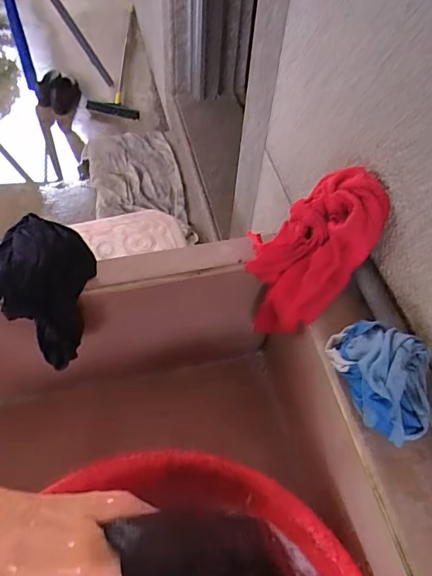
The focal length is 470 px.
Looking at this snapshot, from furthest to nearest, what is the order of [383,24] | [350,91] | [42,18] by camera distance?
[42,18], [350,91], [383,24]

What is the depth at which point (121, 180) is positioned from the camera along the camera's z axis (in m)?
1.53

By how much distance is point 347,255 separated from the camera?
440 mm

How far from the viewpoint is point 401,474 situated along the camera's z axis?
36.4 centimetres

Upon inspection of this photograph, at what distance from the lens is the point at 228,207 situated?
1.34 m

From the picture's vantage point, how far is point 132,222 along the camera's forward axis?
0.87 metres

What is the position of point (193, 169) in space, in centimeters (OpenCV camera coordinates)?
(-7.5, -40.3, 158.3)

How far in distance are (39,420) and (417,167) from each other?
1.725ft

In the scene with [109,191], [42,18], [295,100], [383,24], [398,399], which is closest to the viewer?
[398,399]

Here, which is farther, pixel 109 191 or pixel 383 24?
pixel 109 191

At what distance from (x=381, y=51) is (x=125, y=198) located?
1.15 metres

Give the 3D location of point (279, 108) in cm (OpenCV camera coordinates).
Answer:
(9.4, -26.7, 69.0)

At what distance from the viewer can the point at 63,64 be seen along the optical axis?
2074 millimetres

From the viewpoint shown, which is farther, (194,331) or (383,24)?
(194,331)

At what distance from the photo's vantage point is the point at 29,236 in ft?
1.39

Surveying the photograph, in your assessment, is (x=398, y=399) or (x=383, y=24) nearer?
(x=398, y=399)

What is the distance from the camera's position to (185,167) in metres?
1.62

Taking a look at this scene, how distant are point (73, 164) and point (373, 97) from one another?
6.391 feet

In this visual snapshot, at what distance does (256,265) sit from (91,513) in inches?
10.87

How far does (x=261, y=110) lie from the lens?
773mm

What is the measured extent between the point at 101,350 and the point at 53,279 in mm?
144

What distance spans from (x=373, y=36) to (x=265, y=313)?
0.912 ft

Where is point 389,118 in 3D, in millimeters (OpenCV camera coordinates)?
(154, -150, 412)
